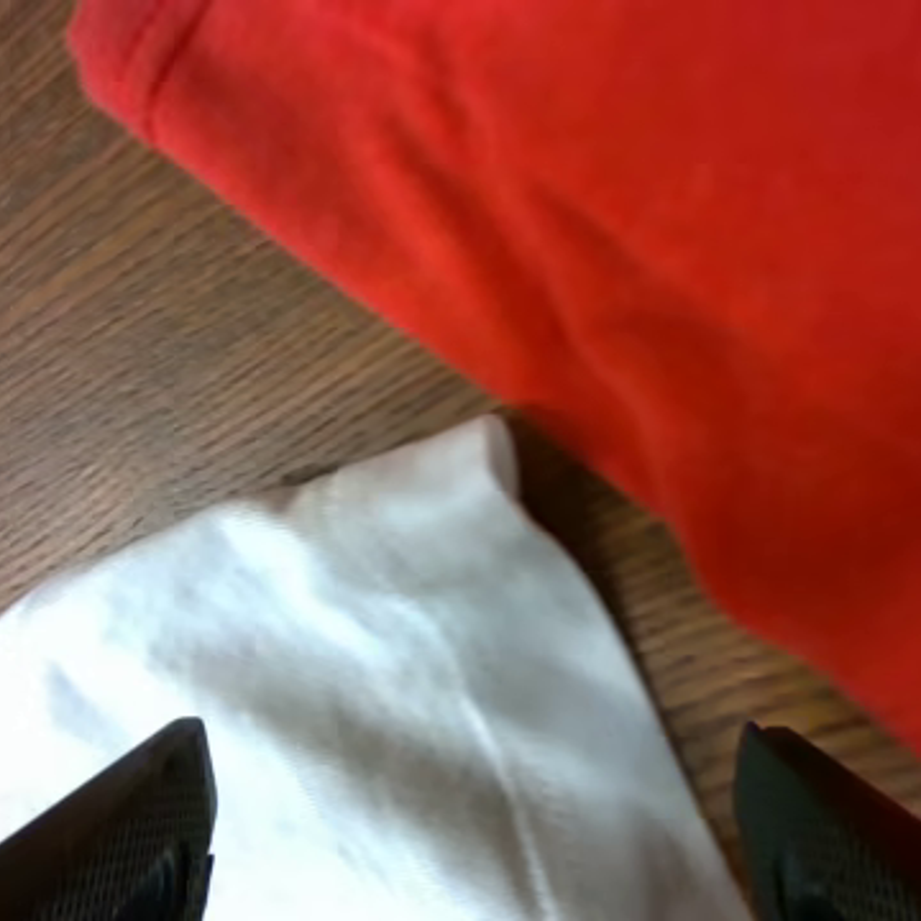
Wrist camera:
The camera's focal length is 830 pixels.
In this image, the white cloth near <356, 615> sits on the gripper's left.
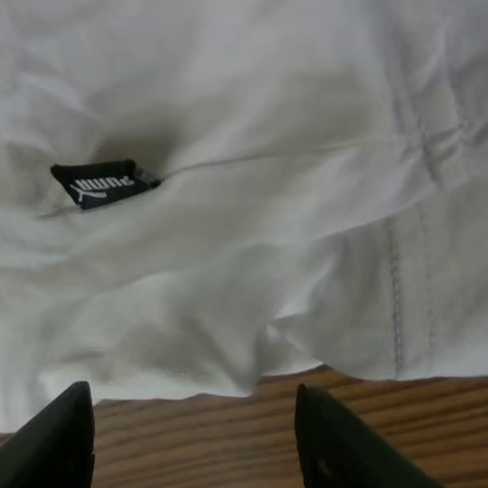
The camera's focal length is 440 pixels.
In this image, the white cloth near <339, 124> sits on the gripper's right.
